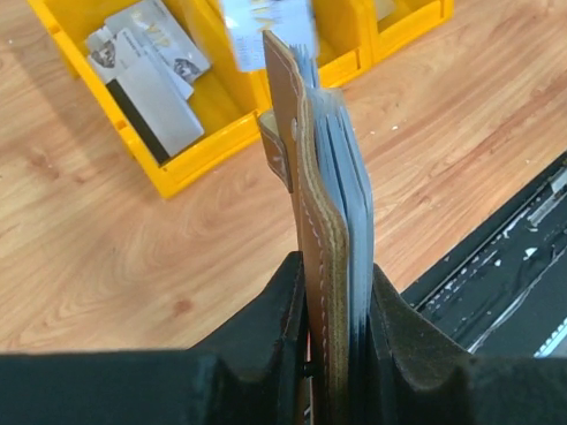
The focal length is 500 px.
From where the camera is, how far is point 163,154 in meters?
0.454

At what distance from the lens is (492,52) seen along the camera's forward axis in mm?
557

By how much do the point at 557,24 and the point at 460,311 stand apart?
0.387 metres

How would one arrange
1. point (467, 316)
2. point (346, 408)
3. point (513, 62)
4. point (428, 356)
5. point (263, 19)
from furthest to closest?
point (513, 62)
point (467, 316)
point (263, 19)
point (346, 408)
point (428, 356)

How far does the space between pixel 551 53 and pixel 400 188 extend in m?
0.279

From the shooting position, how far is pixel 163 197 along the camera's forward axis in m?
0.460

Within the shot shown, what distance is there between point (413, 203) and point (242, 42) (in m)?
0.261

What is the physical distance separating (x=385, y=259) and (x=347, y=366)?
1.285ft

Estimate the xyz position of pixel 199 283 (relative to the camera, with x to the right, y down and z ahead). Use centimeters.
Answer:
(-7.2, 6.3, 45.2)

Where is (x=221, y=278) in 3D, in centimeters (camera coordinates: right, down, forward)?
(-5.4, 5.9, 45.6)

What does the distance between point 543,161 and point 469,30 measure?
17.6 centimetres

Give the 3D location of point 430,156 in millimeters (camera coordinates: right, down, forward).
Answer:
(157, -60, 516)

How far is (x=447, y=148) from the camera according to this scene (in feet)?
1.713

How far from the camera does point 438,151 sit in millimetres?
519

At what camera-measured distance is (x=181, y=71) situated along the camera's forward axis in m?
0.463

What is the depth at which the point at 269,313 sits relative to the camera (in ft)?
0.337

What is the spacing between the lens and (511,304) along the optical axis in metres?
0.498

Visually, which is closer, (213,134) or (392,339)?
(392,339)

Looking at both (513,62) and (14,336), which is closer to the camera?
(14,336)

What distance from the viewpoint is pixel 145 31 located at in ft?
1.522

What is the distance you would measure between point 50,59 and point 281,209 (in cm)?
24.6

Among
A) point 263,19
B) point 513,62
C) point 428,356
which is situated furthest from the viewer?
point 513,62
